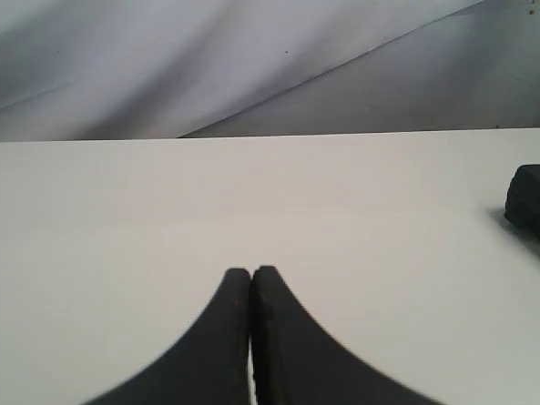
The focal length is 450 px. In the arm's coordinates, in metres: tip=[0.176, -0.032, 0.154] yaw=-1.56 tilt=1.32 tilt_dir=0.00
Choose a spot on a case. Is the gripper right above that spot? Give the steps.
Case: at (526, 197)
Where the gripper would land: below the image
Error right in the image ≈ 0.277 m
Error up in the image ≈ 0.285 m
Image right, in the arm's axes = (cos(yaw), sin(yaw)) = (cos(-1.56), sin(-1.56)) = (0.011, -1.000)
Image up, in the arm's axes = (-sin(yaw), cos(yaw)) = (1.000, 0.011)
Move = error right × image right + error up × image up = 0.277 × (0.011, -1.000) + 0.285 × (1.000, 0.011) = (0.288, -0.274) m
Target = tip + move = (0.176, -0.032) + (0.288, -0.274) = (0.464, -0.306) m
Distance to move = √(0.288² + (-0.274)²) = 0.398 m
Lined up (within 0.02 m)? 0.398 ≥ 0.02, so no
